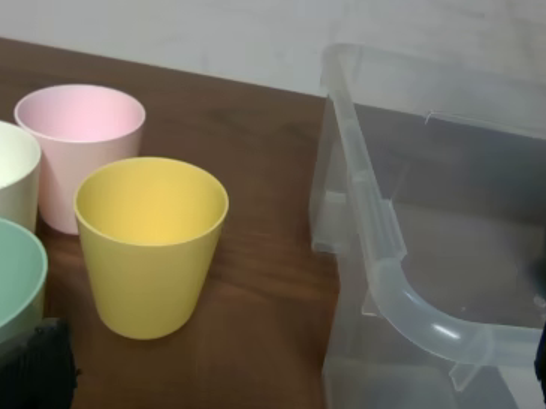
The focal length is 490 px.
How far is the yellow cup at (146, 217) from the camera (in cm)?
27.6
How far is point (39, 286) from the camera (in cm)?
19.0
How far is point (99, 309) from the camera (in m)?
0.272
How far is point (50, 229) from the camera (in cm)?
33.2
